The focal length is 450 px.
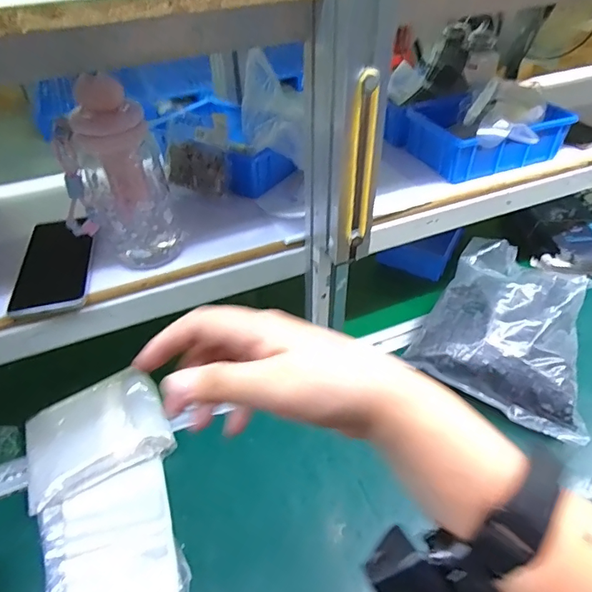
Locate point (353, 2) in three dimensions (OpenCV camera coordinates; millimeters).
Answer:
(40, -203, 307)

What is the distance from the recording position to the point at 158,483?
1.825 ft

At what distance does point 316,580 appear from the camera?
1.620ft

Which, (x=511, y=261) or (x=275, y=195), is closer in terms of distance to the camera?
(x=275, y=195)

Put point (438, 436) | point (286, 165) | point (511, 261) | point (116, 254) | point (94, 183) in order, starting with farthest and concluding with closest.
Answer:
1. point (511, 261)
2. point (286, 165)
3. point (116, 254)
4. point (94, 183)
5. point (438, 436)

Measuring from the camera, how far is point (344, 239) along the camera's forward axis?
44.1 cm

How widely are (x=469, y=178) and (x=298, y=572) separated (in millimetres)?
539

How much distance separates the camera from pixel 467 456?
21.4 centimetres

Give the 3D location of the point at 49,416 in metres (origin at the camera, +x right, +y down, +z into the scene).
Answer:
(-0.333, 0.163, 0.604)

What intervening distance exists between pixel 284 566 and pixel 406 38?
78.9 centimetres

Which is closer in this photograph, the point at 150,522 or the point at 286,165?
the point at 150,522

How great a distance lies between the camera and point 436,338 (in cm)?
64.1

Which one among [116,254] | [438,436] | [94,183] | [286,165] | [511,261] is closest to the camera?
[438,436]

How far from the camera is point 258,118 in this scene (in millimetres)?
647

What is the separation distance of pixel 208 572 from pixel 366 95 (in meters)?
0.50

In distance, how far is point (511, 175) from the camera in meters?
0.63

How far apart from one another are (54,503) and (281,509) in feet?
0.89

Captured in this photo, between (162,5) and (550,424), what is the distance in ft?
2.03

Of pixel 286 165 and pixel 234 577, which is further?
pixel 286 165

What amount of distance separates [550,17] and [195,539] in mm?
1910

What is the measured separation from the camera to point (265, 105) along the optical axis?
2.116ft

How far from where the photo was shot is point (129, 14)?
295 millimetres

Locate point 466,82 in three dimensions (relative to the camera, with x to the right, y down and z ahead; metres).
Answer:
(0.270, -0.337, 0.699)
